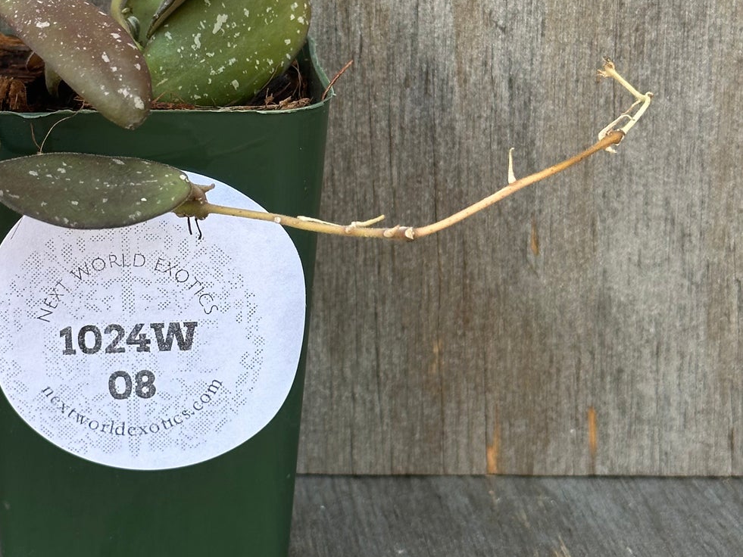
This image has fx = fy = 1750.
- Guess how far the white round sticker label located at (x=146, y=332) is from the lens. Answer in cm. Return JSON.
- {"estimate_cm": 28.7}
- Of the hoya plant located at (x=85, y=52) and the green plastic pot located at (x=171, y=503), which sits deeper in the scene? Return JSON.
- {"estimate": "green plastic pot"}
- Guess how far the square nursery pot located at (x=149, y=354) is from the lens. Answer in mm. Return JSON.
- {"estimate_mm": 289}
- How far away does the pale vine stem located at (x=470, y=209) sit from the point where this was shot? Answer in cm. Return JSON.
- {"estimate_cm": 26.6}
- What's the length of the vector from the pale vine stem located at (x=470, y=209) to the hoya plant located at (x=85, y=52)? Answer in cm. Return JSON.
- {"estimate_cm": 6.3}
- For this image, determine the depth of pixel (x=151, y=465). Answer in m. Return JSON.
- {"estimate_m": 0.295}
